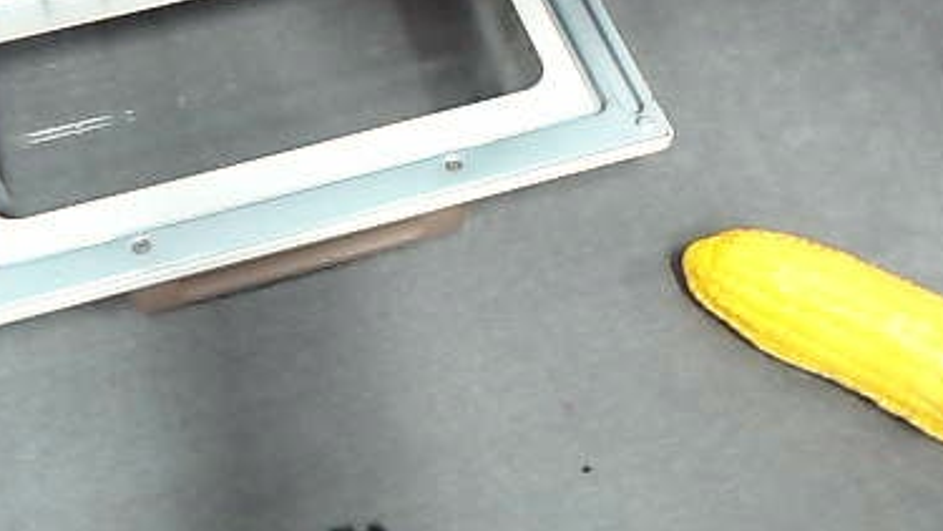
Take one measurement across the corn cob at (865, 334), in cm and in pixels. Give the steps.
True span ≈ 4.4 cm
Endpoints: (841, 384), (897, 274)
Span in pixels = sqrt((897 - 841)^2 + (384 - 274)^2) = 123 px
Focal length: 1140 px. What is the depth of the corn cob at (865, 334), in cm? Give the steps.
Depth = focal length * true span / span in pixels = 1140 * 4.4 / 123 = 40.8 cm
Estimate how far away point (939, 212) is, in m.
0.475
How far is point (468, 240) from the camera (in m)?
0.472
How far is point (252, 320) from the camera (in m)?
0.459
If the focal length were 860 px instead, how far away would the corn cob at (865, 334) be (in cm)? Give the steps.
Depth = focal length * true span / span in pixels = 860 * 4.4 / 123 = 30.8 cm
